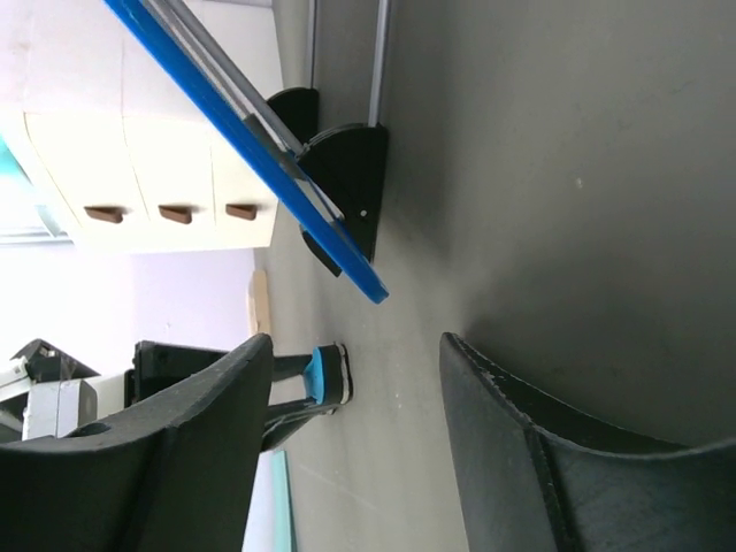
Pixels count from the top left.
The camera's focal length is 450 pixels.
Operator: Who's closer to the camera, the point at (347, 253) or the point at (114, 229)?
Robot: point at (347, 253)
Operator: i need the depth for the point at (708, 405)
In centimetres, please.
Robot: 7.5
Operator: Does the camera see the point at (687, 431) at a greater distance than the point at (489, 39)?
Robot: No.
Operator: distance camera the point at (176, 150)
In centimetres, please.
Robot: 43.6
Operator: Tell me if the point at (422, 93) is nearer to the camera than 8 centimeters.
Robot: No.
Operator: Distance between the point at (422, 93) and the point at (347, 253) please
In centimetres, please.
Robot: 7.3
